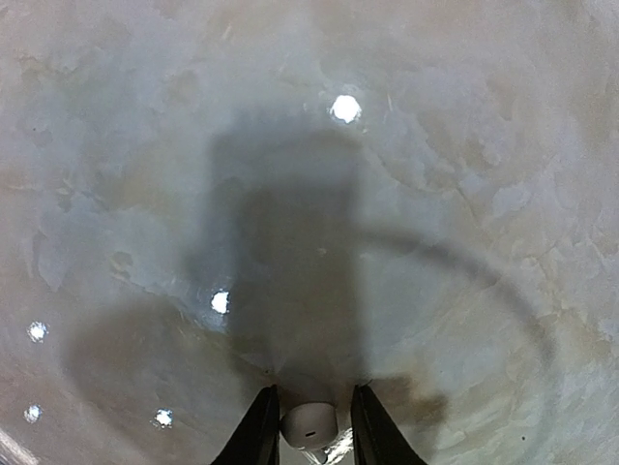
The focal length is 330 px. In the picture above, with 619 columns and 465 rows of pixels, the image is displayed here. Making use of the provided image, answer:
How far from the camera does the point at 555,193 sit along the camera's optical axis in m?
0.079

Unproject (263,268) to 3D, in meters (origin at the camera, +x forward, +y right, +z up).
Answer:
(0.085, -0.012, -0.010)

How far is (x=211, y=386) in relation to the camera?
0.094 metres

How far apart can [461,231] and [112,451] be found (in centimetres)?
16.5

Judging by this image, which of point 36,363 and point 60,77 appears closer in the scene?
point 60,77

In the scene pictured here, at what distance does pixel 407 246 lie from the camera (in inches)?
3.27

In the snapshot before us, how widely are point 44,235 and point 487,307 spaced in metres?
0.141

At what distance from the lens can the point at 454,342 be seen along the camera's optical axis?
9.0 centimetres

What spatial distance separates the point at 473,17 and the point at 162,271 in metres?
0.110

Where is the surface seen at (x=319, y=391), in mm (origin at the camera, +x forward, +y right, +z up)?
(94, 3, -50)

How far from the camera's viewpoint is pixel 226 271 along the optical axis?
0.279 ft

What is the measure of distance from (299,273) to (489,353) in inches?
2.65

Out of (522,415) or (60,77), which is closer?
(60,77)

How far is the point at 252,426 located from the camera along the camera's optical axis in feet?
0.228

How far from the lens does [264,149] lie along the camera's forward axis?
7.8 cm

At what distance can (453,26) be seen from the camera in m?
0.069
